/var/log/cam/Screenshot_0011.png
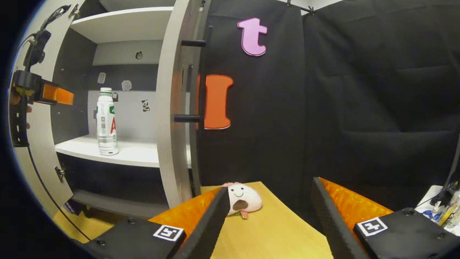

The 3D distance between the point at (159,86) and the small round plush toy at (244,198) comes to 642 millimetres.
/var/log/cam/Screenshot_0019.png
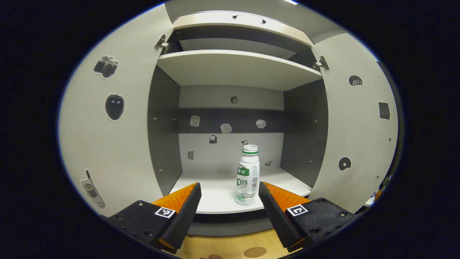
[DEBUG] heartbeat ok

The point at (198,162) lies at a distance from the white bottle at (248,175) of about 311 millimetres.
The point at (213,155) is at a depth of 496 millimetres.
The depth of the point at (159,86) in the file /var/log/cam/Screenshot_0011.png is 164 millimetres.
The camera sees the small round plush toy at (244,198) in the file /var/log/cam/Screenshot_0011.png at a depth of 675 millimetres.
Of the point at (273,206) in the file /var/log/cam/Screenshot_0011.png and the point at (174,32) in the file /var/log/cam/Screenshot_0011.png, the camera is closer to the point at (174,32) in the file /var/log/cam/Screenshot_0011.png.
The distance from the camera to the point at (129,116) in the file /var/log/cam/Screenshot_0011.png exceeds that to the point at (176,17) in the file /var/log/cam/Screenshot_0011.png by 508 millimetres.
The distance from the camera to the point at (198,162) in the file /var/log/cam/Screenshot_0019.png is 490 millimetres.
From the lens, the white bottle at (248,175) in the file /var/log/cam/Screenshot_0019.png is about 242 millimetres away.
